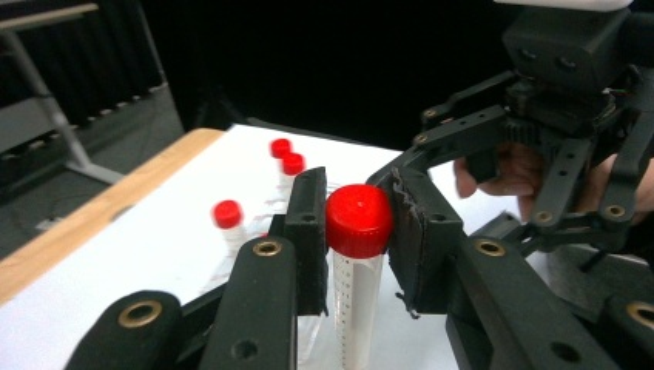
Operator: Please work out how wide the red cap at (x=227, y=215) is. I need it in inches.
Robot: 0.8 inches.
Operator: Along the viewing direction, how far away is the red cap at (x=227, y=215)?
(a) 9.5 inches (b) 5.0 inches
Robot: (a)
